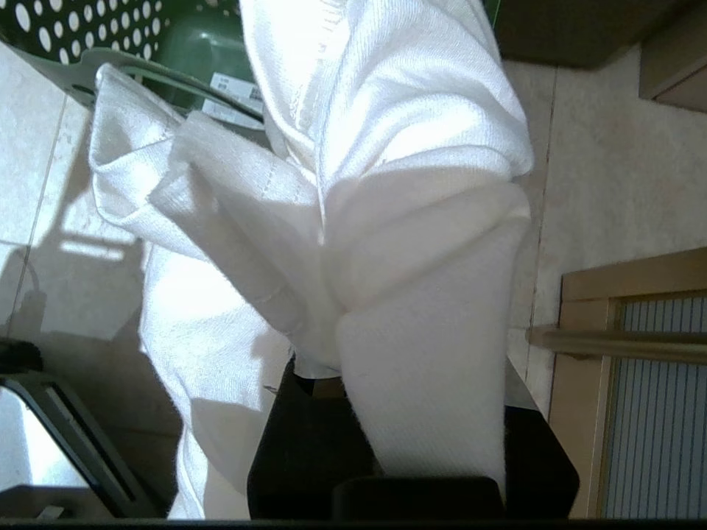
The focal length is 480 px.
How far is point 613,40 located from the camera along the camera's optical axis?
0.616 meters

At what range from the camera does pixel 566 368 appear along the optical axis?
631 millimetres

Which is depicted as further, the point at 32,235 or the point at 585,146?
the point at 585,146

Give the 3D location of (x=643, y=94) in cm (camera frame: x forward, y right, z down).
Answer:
(70.3, 42.5, -25.0)

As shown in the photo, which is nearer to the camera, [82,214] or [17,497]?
[17,497]

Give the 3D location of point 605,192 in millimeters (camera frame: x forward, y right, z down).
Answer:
(684, 358, -103)

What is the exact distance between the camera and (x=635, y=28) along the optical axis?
59.1 cm

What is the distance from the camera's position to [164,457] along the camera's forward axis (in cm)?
56.6

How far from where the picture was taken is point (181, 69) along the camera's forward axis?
618 mm

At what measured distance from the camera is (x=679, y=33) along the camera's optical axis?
0.637 metres

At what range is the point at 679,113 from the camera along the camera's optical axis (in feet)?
2.336

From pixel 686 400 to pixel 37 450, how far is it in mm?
551

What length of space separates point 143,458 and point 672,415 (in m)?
0.574

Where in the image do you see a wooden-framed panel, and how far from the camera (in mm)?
[680,347], 363 mm

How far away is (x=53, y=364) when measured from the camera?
1.847 ft

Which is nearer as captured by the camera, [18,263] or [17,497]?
[17,497]

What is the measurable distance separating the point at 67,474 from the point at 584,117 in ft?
2.437

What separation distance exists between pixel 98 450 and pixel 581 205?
0.650 meters
